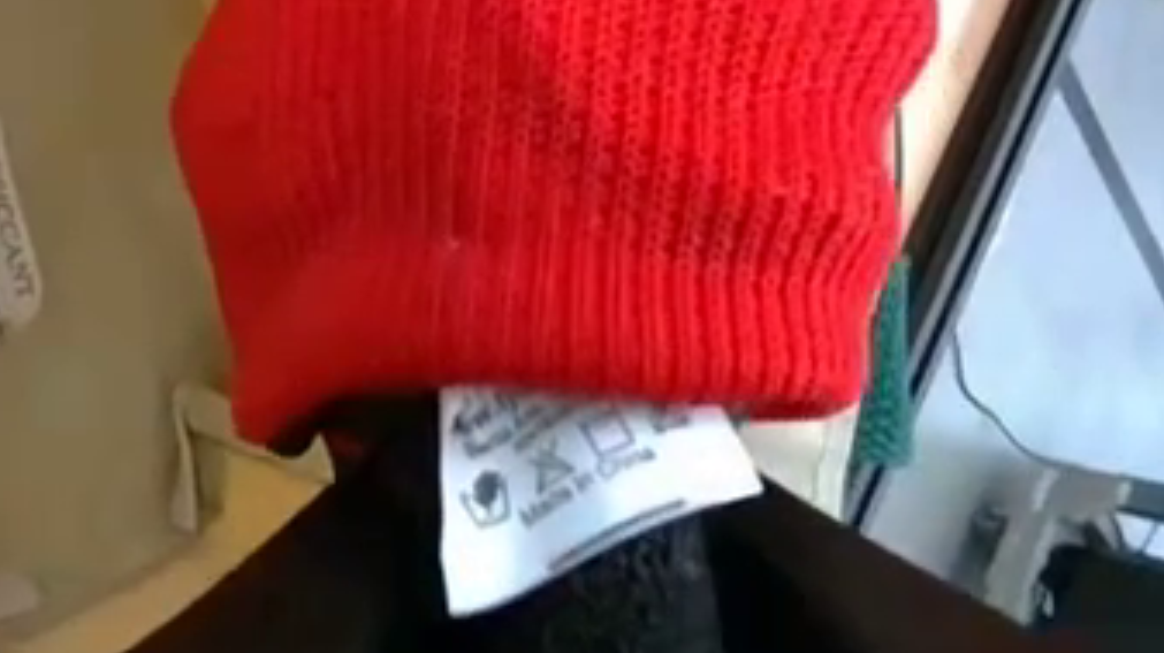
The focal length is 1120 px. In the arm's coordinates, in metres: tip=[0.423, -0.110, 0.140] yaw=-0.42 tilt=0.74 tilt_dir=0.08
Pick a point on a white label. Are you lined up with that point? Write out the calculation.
White label: at (592, 485)
Spot straight below the gripper: (49, 361)
Offset right in the image ≈ -0.019 m, ignoring height (the point only appears right of the landing spot because of the viewpoint)
Offset up in the image ≈ 0.006 m, ignoring height (the point only appears below the landing spot because of the viewpoint)
Image right, in the arm's axes = (cos(yaw), sin(yaw)) = (cos(-0.42), sin(-0.42)) = (0.913, -0.408)
Image up, in the arm's axes = (-sin(yaw), cos(yaw)) = (0.408, 0.913)
Move = offset right * image right + offset up * image up = -0.019 * (0.913, -0.408) + 0.006 * (0.408, 0.913) = (-0.015, 0.013) m
Target = tip + move = (0.423, -0.110) + (-0.015, 0.013) = (0.408, -0.097) m
Distance to move = sqrt((-0.015)^2 + 0.013^2) = 0.01985 m
Lined up (within 0.02 m)? 0.01985 < 0.02, so yes
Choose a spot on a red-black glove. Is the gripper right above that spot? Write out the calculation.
Red-black glove: at (561, 1)
Spot straight below the gripper: (49, 361)
Offset right in the image ≈ -0.020 m, ignoring height (the point only appears right of the landing spot because of the viewpoint)
Offset up in the image ≈ 0.039 m
Image right, in the arm's axes = (cos(yaw), sin(yaw)) = (cos(-0.42), sin(-0.42)) = (0.913, -0.408)
Image up, in the arm's axes = (-sin(yaw), cos(yaw)) = (0.408, 0.913)
Move = offset right * image right + offset up * image up = -0.020 * (0.913, -0.408) + 0.039 * (0.408, 0.913) = (-0.002, 0.044) m
Target = tip + move = (0.423, -0.110) + (-0.002, 0.044) = (0.421, -0.066) m
Distance to move = sqrt((-0.002)^2 + 0.044^2) = 0.044 m
Lined up (within 0.02 m)? 0.044 >= 0.02, so no
